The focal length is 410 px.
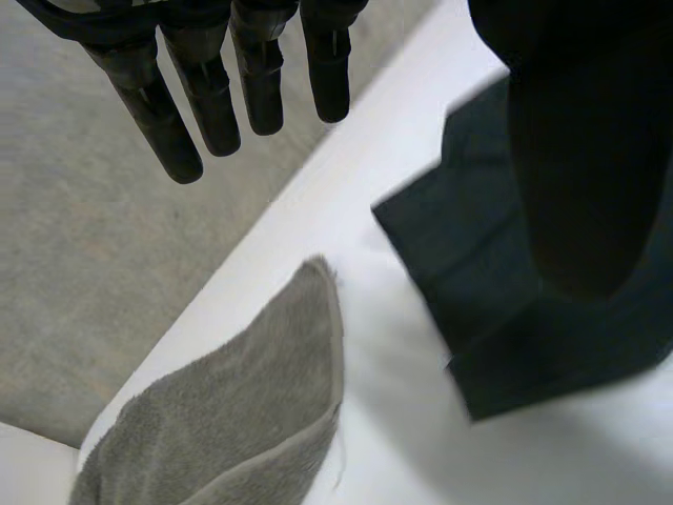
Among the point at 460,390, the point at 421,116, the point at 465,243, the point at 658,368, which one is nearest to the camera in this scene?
the point at 658,368

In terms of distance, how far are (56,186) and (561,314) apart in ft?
1.92

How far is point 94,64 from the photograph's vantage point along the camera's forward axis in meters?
0.52

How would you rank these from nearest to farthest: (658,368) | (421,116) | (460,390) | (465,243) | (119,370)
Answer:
1. (658,368)
2. (460,390)
3. (465,243)
4. (421,116)
5. (119,370)

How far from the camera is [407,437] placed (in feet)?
0.76

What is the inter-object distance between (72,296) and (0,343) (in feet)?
0.33

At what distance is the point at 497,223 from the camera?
0.29 m

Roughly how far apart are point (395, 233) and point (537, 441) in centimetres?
20.5

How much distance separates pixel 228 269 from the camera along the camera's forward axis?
1.988ft

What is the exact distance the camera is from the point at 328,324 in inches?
13.08

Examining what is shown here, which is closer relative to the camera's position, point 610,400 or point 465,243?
point 610,400

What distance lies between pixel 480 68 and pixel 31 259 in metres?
0.60

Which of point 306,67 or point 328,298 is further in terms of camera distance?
point 306,67

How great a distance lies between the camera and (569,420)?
0.19 metres

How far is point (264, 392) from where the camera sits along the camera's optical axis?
1.116 feet

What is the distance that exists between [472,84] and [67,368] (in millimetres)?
642

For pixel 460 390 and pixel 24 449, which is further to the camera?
pixel 24 449

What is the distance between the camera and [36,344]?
0.56m

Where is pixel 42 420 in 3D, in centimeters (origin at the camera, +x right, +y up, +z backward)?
(-41.7, -23.2, -57.8)

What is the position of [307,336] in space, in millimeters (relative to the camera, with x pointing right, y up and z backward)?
(-25, -65, -338)

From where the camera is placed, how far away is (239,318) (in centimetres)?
47.4

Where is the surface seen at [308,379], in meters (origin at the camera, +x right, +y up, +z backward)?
(-0.022, -0.094, -0.314)

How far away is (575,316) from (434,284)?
0.323 feet
